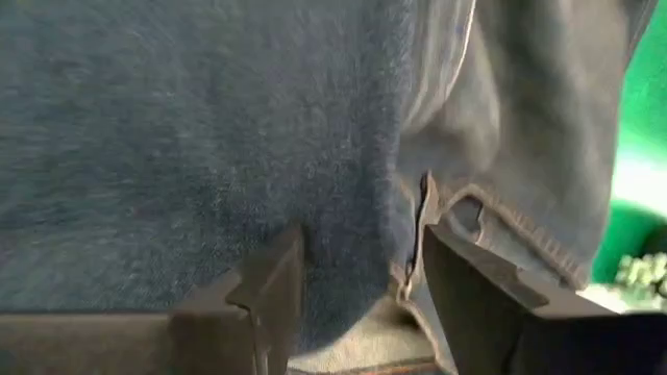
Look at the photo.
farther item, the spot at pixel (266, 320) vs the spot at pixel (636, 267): The spot at pixel (636, 267).
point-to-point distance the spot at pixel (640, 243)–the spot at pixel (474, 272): 35 centimeters.
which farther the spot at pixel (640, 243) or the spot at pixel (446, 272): The spot at pixel (640, 243).
